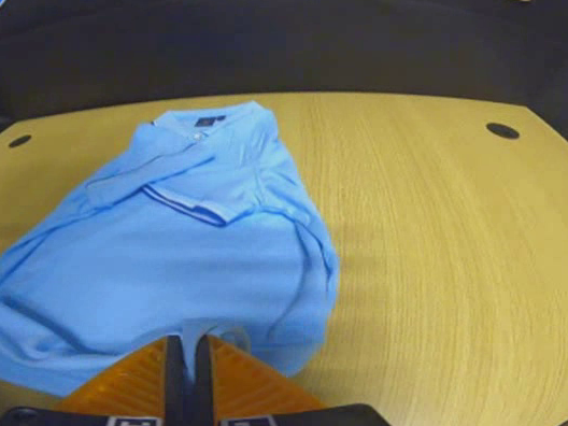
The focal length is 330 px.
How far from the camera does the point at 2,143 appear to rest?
0.524m

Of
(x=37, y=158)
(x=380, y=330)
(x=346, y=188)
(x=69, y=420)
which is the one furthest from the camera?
(x=37, y=158)

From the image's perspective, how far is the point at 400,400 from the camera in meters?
0.179

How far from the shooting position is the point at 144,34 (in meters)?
0.441

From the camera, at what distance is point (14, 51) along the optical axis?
1.313 ft

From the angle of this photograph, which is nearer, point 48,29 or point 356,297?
point 356,297

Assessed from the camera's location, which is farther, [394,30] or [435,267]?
[394,30]

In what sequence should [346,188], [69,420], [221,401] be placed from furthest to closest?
[346,188], [221,401], [69,420]

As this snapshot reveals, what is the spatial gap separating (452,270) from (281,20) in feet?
1.495

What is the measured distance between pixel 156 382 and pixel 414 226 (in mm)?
286

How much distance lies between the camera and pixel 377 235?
30.3 centimetres

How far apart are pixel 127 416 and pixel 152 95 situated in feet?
2.146

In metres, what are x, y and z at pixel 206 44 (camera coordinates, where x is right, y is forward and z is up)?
(-0.109, 0.476, 0.329)

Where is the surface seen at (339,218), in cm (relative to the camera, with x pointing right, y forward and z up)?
(5.6, 32.1, -0.6)

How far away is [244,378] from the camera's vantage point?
0.346 ft

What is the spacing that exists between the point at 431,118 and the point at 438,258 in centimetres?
34.0

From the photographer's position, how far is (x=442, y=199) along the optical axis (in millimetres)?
340

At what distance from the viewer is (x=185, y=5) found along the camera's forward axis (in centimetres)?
39.3

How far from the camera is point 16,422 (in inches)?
1.71

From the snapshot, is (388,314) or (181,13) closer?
(388,314)

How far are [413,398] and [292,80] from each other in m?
0.567

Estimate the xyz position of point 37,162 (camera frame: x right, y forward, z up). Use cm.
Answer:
(-41.3, 43.4, 10.6)

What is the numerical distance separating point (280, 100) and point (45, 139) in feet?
1.540
